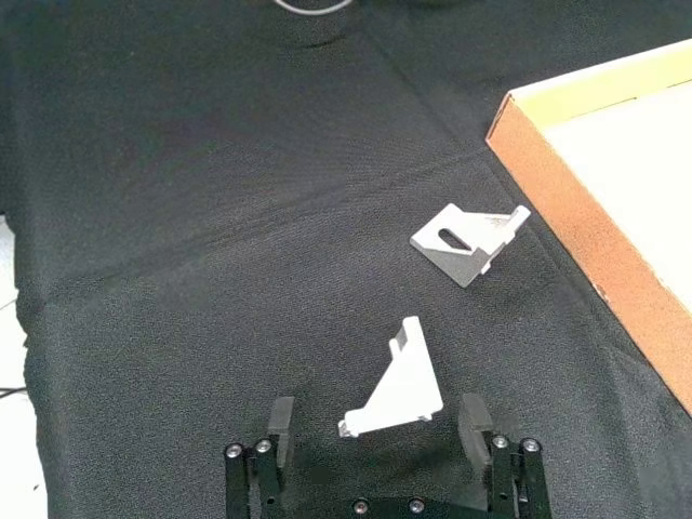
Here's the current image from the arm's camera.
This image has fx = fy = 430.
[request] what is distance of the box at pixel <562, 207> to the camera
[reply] 23.6 cm
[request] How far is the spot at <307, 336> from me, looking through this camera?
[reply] 21.1 cm
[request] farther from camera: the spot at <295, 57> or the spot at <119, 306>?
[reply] the spot at <295, 57>
